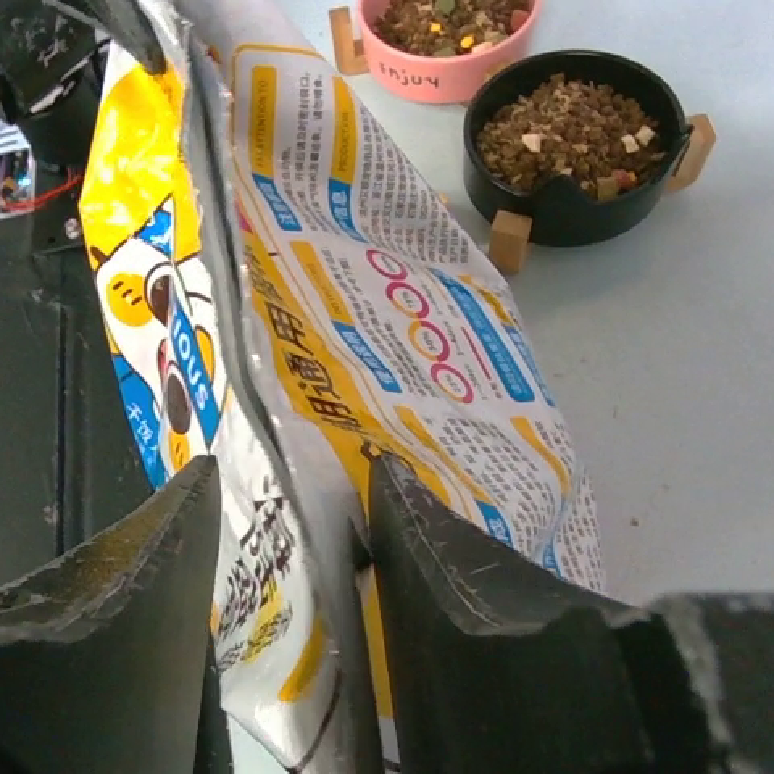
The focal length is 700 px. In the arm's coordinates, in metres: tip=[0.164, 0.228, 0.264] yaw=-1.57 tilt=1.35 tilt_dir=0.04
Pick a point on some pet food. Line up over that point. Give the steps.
Pet food: pixel (568, 134)
Where the gripper would land: (293, 469)
Offset right in the image ≈ 0.140 m
Offset up in the image ≈ 0.274 m
Image right, in the arm's axes = (cos(yaw), sin(yaw)) = (cos(-1.57), sin(-1.57)) = (0.001, -1.000)
Image up, in the arm's axes = (-sin(yaw), cos(yaw)) = (1.000, 0.001)
Move = offset right × image right + offset up × image up = 0.140 × (0.001, -1.000) + 0.274 × (1.000, 0.001) = (0.274, -0.140) m
New position = tip + move = (0.164, 0.228) + (0.274, -0.140) = (0.438, 0.088) m
Length of the move = √(0.274² + (-0.140)²) = 0.308 m
Lined up before the move (within 0.02 m)? 0.308 ≥ 0.02, so no
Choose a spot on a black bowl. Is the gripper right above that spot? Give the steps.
Black bowl: pixel (574, 212)
Where the gripper would land: (293, 469)
Offset right in the image ≈ 0.136 m
Offset up in the image ≈ 0.220 m
Image right, in the arm's axes = (cos(yaw), sin(yaw)) = (cos(-1.57), sin(-1.57)) = (0.001, -1.000)
Image up, in the arm's axes = (-sin(yaw), cos(yaw)) = (1.000, 0.001)
Move = offset right × image right + offset up × image up = 0.136 × (0.001, -1.000) + 0.220 × (1.000, 0.001) = (0.220, -0.136) m
New position = tip + move = (0.164, 0.228) + (0.220, -0.136) = (0.384, 0.092) m
Length of the move = √(0.220² + (-0.136)²) = 0.259 m
Lined up (within 0.02 m)? 0.259 ≥ 0.02, so no
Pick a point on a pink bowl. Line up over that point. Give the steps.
Pink bowl: pixel (436, 79)
Where the gripper would land: (293, 469)
Offset right in the image ≈ 0.068 m
Offset up in the image ≈ 0.350 m
Image right, in the arm's axes = (cos(yaw), sin(yaw)) = (cos(-1.57), sin(-1.57)) = (0.001, -1.000)
Image up, in the arm's axes = (-sin(yaw), cos(yaw)) = (1.000, 0.001)
Move = offset right × image right + offset up × image up = 0.068 × (0.001, -1.000) + 0.350 × (1.000, 0.001) = (0.350, -0.068) m
New position = tip + move = (0.164, 0.228) + (0.350, -0.068) = (0.514, 0.160) m
Length of the move = √(0.350² + (-0.068)²) = 0.357 m
Lined up before the move (within 0.02 m)? 0.357 ≥ 0.02, so no
